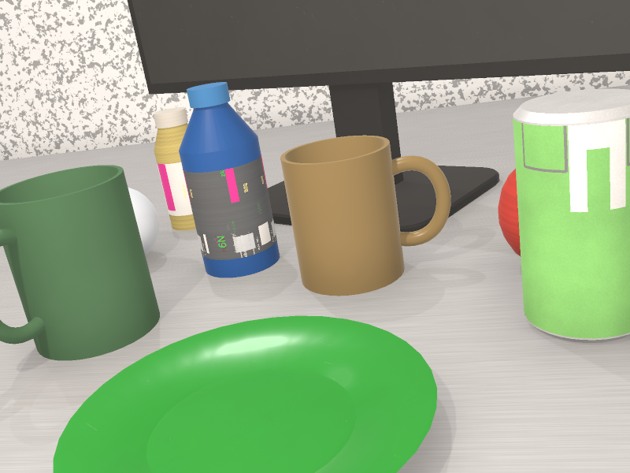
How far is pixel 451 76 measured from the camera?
1.818 ft

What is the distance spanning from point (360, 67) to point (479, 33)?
0.385 feet

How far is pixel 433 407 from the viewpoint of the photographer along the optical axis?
11.83 inches

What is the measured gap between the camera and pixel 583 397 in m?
0.32

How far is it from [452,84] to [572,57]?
1.777ft

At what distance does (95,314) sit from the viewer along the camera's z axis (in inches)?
16.77

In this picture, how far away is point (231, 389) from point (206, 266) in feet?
0.61

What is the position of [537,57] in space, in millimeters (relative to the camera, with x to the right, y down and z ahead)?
(164, -132, 505)

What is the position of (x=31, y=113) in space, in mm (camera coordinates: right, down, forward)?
(-479, -209, 1162)

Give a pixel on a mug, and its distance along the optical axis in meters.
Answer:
(353, 212), 0.441 meters

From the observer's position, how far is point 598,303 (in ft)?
1.14

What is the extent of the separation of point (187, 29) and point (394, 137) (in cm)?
25.8

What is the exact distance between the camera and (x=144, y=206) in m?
0.57

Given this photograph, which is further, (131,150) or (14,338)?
(131,150)

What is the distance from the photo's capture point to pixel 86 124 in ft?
3.78

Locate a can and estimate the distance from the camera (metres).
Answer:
[575,213], 0.334 metres

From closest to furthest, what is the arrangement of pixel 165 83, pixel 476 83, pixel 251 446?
pixel 251 446, pixel 165 83, pixel 476 83

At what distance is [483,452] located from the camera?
0.29 m

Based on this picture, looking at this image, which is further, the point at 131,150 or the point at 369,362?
the point at 131,150
